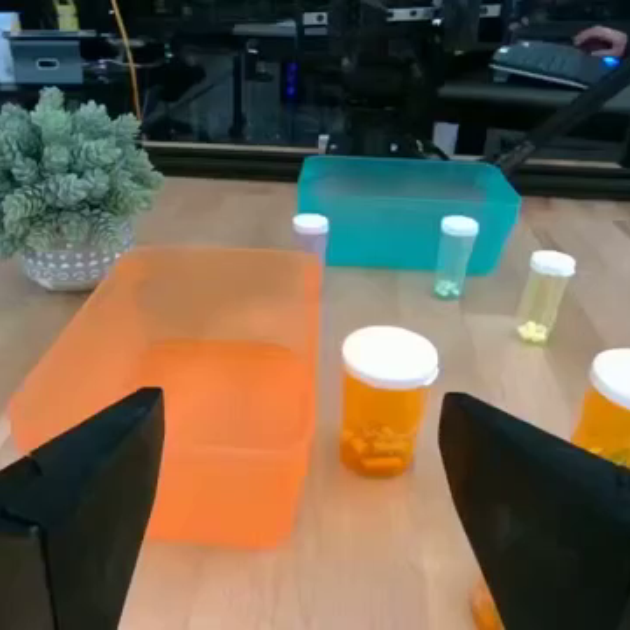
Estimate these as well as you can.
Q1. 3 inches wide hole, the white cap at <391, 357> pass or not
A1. Yes.

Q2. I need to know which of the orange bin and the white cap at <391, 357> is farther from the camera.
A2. The orange bin.

